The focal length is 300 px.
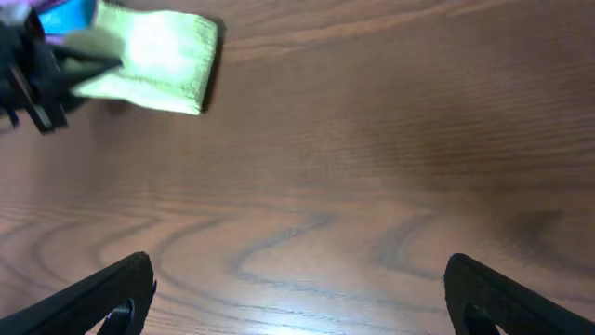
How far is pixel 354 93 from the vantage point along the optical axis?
0.28m

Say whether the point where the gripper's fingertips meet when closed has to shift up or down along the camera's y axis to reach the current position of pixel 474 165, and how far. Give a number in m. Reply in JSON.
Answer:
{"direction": "up", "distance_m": 0.036}

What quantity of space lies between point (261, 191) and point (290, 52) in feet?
0.50

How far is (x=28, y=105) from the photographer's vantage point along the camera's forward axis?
0.29 meters

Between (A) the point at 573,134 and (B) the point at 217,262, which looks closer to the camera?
(A) the point at 573,134

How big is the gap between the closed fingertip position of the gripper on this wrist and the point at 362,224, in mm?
164

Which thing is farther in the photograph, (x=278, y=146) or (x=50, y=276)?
(x=50, y=276)

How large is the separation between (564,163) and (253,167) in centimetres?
24.9

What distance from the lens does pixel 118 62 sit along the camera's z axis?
0.34m

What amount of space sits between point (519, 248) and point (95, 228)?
424 mm

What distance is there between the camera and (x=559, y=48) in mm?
231

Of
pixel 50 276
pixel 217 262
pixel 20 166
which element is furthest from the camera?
pixel 20 166

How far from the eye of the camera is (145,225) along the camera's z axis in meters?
0.33

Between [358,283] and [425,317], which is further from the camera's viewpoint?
[358,283]

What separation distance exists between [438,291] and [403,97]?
0.16m

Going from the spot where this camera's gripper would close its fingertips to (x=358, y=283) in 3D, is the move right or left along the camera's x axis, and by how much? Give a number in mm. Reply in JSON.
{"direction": "right", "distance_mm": 50}

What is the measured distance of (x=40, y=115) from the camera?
30.6 cm

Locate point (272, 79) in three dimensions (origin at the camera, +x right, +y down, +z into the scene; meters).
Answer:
(-0.024, -0.093, 0.325)

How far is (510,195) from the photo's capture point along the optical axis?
0.709ft

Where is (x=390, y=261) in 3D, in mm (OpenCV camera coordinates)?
(74, 74, 234)

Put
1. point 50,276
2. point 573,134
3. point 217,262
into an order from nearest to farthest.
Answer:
point 573,134, point 217,262, point 50,276

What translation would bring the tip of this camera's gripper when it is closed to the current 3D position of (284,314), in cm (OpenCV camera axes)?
(-0.8, 8.9, 15.7)

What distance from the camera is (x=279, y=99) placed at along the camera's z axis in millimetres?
314

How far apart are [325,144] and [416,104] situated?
0.280 ft

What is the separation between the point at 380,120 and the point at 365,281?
13.6 centimetres

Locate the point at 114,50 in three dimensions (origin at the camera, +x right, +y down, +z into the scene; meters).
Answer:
(-0.229, -0.147, 0.381)

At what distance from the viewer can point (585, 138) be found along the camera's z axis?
20.9 centimetres
